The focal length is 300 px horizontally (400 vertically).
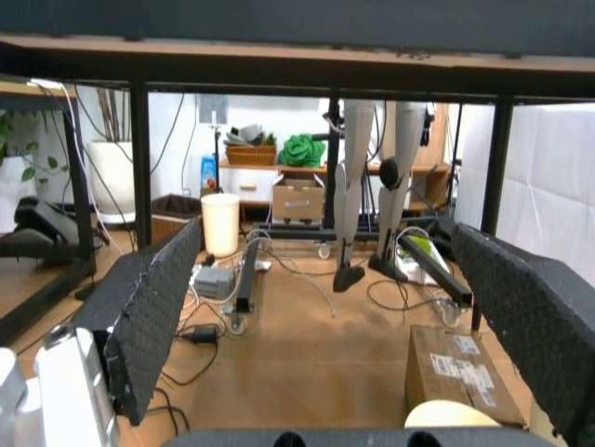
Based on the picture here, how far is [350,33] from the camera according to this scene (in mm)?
220

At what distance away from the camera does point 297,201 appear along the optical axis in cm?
209.6

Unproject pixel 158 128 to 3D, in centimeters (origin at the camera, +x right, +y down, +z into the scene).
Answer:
(-115.1, -60.8, 249.0)

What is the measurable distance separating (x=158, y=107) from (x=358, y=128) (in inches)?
79.75

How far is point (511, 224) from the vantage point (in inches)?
67.36

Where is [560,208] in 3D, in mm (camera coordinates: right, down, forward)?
(1250, -66, 1420)

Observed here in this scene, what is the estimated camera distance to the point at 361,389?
1.037m

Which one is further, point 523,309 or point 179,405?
point 179,405

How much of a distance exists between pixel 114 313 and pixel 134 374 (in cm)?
1.4

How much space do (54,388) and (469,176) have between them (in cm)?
244.6

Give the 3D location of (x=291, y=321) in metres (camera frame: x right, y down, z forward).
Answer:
(-0.024, 0.321, 1.359)

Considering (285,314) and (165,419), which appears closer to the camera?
(165,419)

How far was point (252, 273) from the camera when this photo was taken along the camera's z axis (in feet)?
4.507

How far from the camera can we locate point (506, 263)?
0.093 meters

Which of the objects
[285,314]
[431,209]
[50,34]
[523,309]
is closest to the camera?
[523,309]

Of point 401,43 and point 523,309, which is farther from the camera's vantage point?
point 401,43

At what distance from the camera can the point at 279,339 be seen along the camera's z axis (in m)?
1.247

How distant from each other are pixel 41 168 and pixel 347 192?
7.667 feet

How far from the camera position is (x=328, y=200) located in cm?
190.9

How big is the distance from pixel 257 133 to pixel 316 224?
0.689m

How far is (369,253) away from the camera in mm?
2031

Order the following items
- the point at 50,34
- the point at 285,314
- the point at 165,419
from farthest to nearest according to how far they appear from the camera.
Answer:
the point at 285,314, the point at 165,419, the point at 50,34

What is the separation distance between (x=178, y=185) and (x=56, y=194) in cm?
95.5
